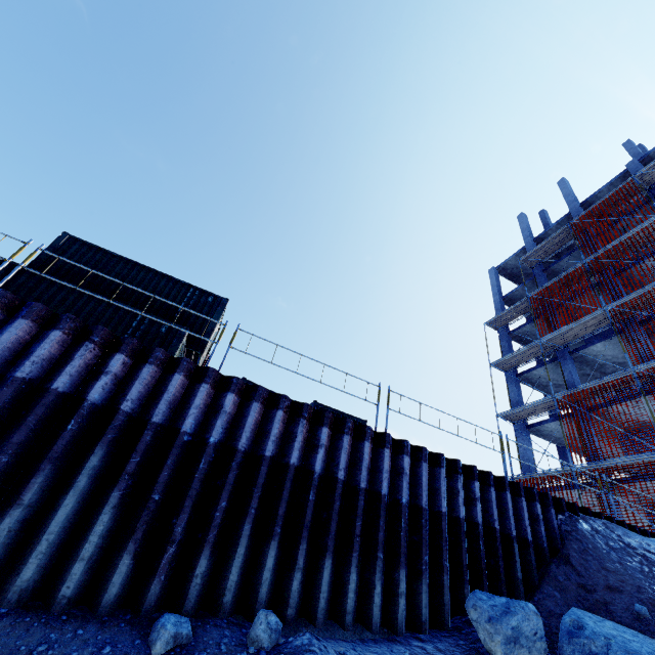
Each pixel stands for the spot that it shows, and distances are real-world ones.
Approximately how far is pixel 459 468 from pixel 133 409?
693 cm

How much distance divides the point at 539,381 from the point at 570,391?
6.47m

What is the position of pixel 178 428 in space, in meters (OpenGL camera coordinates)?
(-2.52, -1.70, -5.54)

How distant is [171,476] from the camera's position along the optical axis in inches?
204

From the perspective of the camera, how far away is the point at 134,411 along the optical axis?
5.42 metres

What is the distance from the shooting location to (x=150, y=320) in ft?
32.7

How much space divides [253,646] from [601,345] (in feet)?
79.7

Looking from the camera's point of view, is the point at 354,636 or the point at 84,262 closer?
the point at 354,636

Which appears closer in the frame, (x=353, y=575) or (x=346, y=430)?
(x=353, y=575)

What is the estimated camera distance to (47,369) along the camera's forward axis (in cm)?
521

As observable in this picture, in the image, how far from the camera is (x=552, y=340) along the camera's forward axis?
69.4 ft

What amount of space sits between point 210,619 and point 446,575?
4341mm

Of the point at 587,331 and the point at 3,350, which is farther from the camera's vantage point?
the point at 587,331

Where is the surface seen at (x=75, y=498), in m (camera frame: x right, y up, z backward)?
(-3.48, -2.37, -4.52)

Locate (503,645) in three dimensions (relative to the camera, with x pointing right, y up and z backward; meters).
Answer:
(2.56, -4.64, -4.78)

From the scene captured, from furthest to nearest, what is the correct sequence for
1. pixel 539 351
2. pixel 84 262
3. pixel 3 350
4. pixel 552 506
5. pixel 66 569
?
1. pixel 539 351
2. pixel 84 262
3. pixel 552 506
4. pixel 3 350
5. pixel 66 569

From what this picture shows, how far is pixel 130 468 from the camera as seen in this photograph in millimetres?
4949

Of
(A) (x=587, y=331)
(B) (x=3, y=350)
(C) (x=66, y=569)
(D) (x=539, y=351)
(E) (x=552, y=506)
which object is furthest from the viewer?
(D) (x=539, y=351)

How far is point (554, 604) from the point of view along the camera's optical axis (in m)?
6.39

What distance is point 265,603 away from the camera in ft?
16.1

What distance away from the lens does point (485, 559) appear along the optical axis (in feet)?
22.8

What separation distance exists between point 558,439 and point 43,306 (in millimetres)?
27935

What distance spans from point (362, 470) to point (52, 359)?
5802mm
